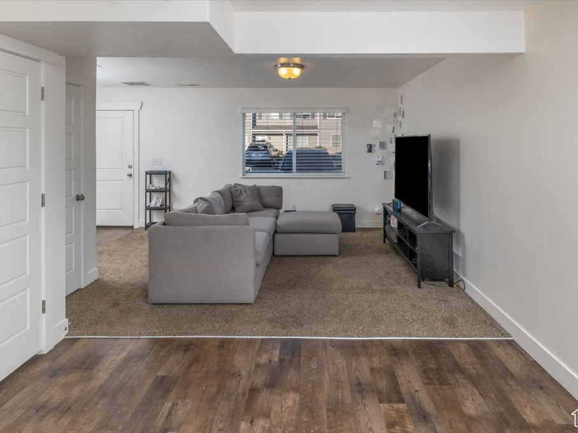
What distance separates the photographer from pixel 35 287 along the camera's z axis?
10.1 feet

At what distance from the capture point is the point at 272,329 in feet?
11.9

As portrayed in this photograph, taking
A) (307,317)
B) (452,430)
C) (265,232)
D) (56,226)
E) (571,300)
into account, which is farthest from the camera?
(265,232)

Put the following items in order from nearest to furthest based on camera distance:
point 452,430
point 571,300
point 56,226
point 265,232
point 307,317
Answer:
point 452,430 < point 571,300 < point 56,226 < point 307,317 < point 265,232

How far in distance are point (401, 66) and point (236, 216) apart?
313 centimetres

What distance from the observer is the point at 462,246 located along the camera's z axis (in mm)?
4776

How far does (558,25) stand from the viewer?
114 inches

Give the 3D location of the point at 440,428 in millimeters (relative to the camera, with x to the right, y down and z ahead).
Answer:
(693, 977, 2324)

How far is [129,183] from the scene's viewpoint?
825 cm

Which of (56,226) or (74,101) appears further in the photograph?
(74,101)

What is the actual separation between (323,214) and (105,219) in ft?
13.0

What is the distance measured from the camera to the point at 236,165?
8268 millimetres

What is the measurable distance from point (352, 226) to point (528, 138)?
15.5ft

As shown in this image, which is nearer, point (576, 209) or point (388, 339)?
point (576, 209)

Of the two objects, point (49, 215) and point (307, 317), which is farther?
point (307, 317)

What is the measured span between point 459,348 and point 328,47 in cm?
216

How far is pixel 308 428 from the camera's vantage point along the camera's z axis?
7.64 ft

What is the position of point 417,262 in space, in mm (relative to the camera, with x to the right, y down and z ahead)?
(1213, 437, 4763)

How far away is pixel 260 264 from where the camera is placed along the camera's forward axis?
4518 millimetres

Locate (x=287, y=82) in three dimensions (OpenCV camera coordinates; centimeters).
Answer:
(-2, -199, 742)

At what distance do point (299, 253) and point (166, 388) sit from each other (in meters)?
3.59

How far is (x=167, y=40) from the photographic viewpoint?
9.47 ft

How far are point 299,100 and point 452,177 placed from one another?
3770mm
